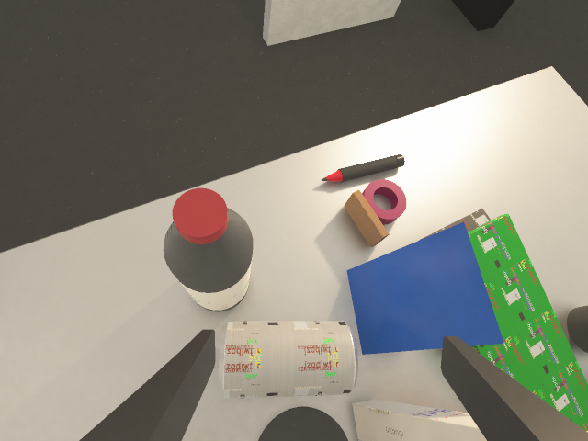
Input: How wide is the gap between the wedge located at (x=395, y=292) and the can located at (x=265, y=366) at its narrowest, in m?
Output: 0.025
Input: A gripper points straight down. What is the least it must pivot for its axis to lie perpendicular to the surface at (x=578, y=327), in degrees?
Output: 88
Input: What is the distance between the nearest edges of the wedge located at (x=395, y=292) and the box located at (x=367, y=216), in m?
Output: 0.025
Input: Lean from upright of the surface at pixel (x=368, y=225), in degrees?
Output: 1
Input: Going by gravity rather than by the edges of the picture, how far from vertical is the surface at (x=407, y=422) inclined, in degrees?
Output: 12
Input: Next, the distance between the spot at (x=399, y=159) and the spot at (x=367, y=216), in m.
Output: 0.112
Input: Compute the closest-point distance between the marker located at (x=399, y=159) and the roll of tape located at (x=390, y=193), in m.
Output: 0.014
